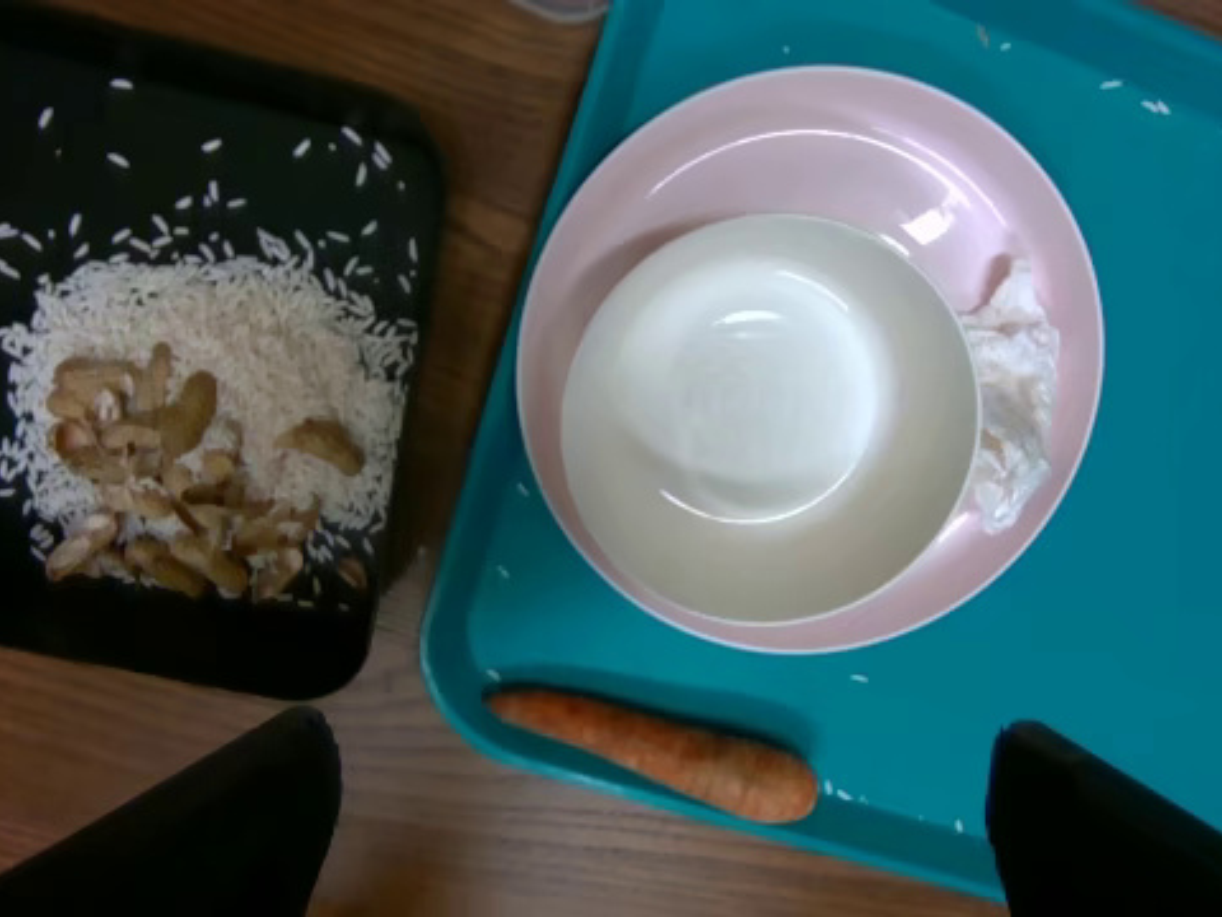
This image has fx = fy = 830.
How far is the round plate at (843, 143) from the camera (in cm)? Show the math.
Actual size ≈ 18.7 cm
Opposite edges: (809, 67), (809, 650)
Size in pixels = 650 - 67 = 583 px
Depth = focal length × actual size / size in pixels = 830 × 18.7 / 583 = 26.6 cm
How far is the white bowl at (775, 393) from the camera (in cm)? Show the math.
Actual size ≈ 12.5 cm
Opposite edges: (563, 419), (978, 419)
Size in pixels = 978 - 563 = 415 px
Depth = focal length × actual size / size in pixels = 830 × 12.5 / 415 = 25.0 cm
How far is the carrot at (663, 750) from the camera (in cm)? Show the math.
Actual size ≈ 12.3 cm
Opposite edges: (492, 693), (815, 801)
Size in pixels = √((815 - 492)² + (801 - 693)²) = 341 px
Depth = focal length × actual size / size in pixels = 830 × 12.3 / 341 = 29.9 cm
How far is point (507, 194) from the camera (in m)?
0.27
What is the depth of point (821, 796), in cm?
32.2
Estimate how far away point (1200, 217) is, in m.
0.27
